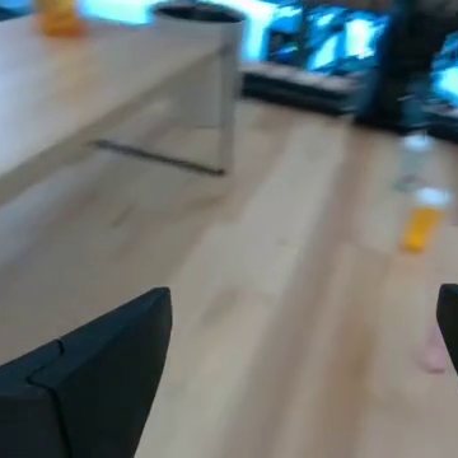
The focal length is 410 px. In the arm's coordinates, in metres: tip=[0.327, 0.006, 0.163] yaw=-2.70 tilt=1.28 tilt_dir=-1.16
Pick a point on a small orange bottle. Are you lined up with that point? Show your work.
Small orange bottle: at (60, 27)
Going straight down, the gripper lands: below the picture
Error right in the picture ≈ -0.188 m
Error up in the picture ≈ 0.308 m
Picture right, in the arm's axes = (cos(yaw), sin(yaw)) = (cos(-2.70), sin(-2.70)) = (-0.904, -0.427)
Picture up, in the arm's axes = (-sin(yaw), cos(yaw)) = (0.427, -0.904)
Move = error right × picture right + error up × picture up = -0.188 × (-0.904, -0.427) + 0.308 × (0.427, -0.904) = (0.301, -0.198) m
New position = tip + move = (0.327, 0.006) + (0.301, -0.198) = (0.628, -0.192) m
Distance to move = √(0.301² + (-0.198)²) = 0.360 m
Lined up (within 0.02 m)? 0.360 ≥ 0.02, so no
